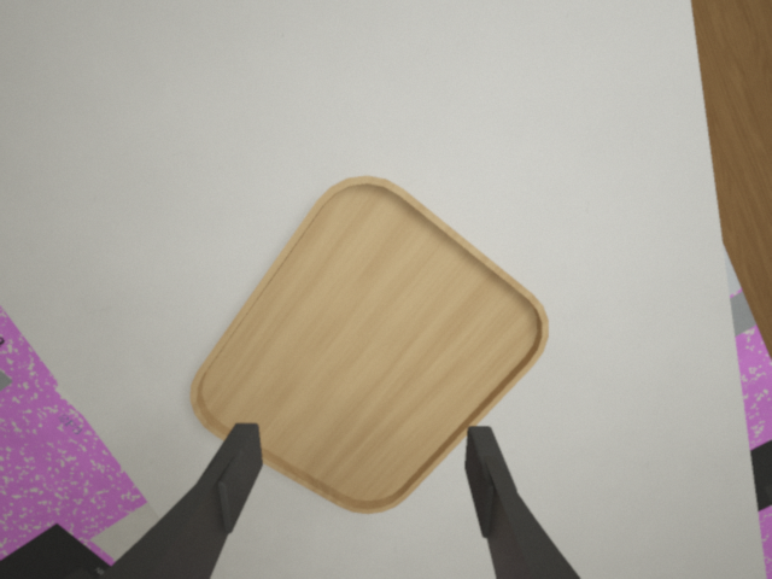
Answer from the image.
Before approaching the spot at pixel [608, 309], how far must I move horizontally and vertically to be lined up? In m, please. 0.146 to the right / 0.023 up
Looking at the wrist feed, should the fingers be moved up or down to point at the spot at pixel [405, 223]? up
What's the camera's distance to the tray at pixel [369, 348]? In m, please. 0.219
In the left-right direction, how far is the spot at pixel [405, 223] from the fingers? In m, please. 0.019 to the right
